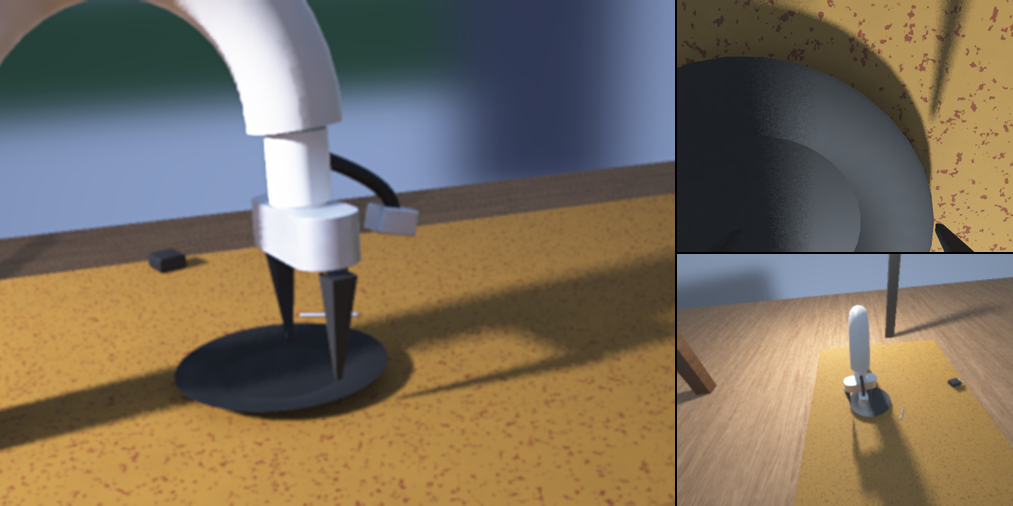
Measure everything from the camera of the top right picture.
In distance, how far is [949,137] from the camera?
0.134 m

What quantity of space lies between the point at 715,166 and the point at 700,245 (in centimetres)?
5.7

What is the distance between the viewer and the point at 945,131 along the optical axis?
5.26 inches

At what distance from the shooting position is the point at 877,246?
0.142 meters

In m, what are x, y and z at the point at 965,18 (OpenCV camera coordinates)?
(0.064, -0.057, 0.120)

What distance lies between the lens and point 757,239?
0.489ft

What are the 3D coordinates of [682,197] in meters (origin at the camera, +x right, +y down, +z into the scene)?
(-0.097, 0.043, 0.144)

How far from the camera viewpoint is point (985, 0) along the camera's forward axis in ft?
0.385

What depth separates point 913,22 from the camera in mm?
121

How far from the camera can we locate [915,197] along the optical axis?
12.9cm

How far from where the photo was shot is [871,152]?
0.413 feet

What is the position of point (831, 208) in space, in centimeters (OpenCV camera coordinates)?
(-0.8, 5.2, 14.3)

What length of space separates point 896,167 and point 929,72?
2.19 inches

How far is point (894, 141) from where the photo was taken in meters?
0.122
